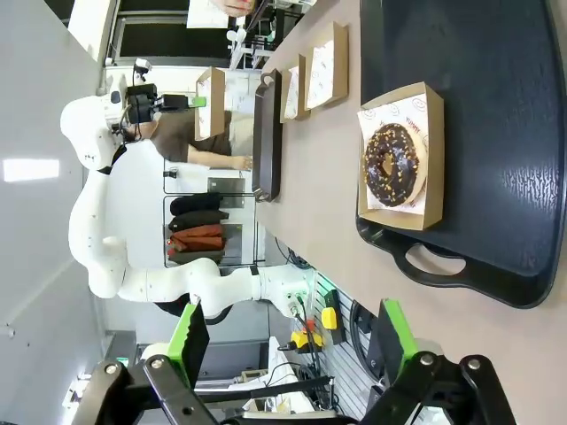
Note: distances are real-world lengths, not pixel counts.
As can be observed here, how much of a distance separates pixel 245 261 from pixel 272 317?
0.88 meters

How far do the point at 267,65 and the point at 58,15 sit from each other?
177.46 inches

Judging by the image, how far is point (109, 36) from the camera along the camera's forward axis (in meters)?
3.54

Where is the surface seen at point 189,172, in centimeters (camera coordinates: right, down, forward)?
(-126.2, -62.7, 410.2)

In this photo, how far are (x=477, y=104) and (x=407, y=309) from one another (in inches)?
9.79

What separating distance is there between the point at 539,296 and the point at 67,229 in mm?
3695

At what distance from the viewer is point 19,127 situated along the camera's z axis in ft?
5.89

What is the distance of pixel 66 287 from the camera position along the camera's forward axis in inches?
107.80

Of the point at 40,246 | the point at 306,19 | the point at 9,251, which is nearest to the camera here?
the point at 306,19

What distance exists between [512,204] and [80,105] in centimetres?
80.7

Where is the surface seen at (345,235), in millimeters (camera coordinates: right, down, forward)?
(102, 26, 525)

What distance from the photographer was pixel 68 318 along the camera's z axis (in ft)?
8.80

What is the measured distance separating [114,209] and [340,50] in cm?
413.1

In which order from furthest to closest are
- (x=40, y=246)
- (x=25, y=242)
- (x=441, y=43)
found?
(x=40, y=246) → (x=25, y=242) → (x=441, y=43)

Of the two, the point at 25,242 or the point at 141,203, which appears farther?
the point at 141,203

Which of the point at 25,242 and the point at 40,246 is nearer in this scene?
the point at 25,242

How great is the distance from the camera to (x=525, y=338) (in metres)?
0.20

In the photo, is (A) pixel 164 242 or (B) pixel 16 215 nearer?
(B) pixel 16 215

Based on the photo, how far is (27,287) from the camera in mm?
1930

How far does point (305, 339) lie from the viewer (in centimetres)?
95.3

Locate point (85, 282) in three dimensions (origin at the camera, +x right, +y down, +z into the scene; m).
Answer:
(-2.406, 0.757, 3.321)

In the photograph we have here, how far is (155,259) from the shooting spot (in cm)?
410.2

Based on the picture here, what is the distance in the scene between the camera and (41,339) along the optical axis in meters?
2.02
